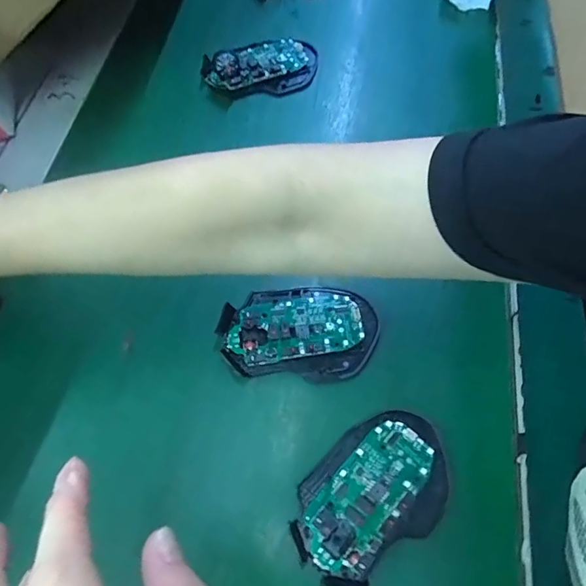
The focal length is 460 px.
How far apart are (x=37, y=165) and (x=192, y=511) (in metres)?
0.32

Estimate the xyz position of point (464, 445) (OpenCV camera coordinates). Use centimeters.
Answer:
(12.9, 11.5, 34.3)

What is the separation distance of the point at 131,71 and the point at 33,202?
32.1 centimetres

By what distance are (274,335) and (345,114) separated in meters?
0.24

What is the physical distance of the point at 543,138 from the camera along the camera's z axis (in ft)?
0.56

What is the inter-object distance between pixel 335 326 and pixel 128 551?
216mm

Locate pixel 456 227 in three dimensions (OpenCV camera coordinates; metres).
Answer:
(0.064, -0.026, 0.179)

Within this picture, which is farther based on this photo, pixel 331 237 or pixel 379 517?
pixel 379 517

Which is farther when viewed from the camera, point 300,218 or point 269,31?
point 269,31

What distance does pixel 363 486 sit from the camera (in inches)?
11.34

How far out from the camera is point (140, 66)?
1.578ft

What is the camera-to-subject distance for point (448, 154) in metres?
0.18

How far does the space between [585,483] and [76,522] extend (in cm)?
22.4

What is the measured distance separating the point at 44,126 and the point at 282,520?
0.40 meters

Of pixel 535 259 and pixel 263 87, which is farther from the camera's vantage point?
pixel 263 87

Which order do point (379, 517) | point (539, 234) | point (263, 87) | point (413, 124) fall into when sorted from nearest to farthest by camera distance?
point (539, 234) → point (379, 517) → point (263, 87) → point (413, 124)

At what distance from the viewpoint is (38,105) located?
1.421 ft

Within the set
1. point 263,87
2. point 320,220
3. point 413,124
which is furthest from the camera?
point 413,124

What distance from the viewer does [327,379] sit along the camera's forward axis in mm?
333

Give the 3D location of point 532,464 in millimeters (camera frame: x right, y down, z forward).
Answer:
(166, 119, 316)

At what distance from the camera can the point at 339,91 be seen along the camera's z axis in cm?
45.1

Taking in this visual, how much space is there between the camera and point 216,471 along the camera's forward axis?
1.181 ft

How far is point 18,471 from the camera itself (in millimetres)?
344
